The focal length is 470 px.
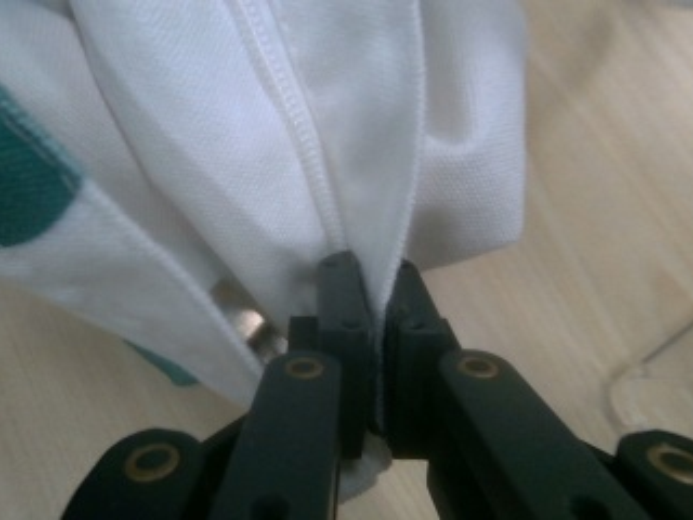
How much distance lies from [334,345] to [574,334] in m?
0.093

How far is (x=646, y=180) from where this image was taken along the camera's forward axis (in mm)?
155

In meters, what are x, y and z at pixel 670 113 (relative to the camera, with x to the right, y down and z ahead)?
(0.107, -0.048, 0.161)

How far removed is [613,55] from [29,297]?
196mm

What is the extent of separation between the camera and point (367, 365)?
7.9 cm

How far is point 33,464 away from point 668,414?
17.2 centimetres

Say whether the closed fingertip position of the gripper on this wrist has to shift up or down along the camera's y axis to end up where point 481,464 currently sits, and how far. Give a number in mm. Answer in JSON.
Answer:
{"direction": "down", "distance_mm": 18}

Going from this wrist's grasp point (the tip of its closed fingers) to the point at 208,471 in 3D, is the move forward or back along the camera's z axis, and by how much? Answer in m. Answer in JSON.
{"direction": "back", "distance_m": 0.057}

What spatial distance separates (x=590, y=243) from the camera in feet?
0.482

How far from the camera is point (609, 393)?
13.8 cm

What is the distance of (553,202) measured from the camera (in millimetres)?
148

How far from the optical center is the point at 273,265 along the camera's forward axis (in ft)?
0.367

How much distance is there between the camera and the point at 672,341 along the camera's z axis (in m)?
0.144

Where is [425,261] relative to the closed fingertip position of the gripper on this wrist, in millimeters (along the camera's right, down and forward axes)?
(19, -6, 13)

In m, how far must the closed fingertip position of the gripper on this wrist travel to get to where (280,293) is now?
0.018

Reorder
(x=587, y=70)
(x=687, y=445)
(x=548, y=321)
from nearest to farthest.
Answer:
(x=687, y=445) → (x=548, y=321) → (x=587, y=70)

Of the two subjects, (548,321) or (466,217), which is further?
(548,321)

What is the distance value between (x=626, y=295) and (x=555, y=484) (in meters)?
0.114

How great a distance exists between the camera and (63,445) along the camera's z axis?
114mm

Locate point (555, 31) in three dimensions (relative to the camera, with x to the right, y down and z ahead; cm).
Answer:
(7.0, -7.7, 16.2)

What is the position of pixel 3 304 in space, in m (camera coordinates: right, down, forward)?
(-0.091, 0.012, 0.118)

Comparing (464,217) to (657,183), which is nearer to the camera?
(464,217)

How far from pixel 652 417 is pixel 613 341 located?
2.3cm

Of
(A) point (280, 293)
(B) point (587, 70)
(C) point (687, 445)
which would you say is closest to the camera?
(C) point (687, 445)

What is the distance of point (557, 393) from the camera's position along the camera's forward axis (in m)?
0.136
